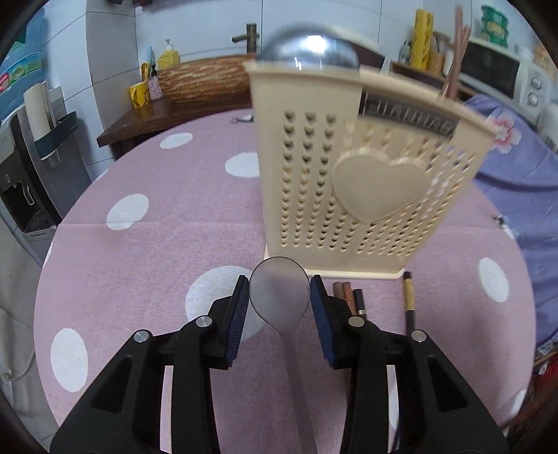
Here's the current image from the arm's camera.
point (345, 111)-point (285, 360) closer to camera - point (345, 111)
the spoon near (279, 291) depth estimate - 0.122 metres
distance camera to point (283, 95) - 0.075 metres
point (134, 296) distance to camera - 0.156 metres
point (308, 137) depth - 0.089 metres
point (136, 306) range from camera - 0.150 metres
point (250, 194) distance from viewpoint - 0.250 metres
